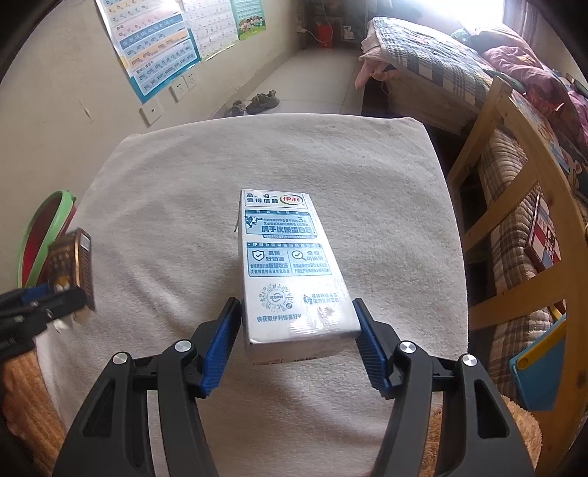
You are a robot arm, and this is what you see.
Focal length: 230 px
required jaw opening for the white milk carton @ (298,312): 47 millimetres
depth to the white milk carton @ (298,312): 94 millimetres
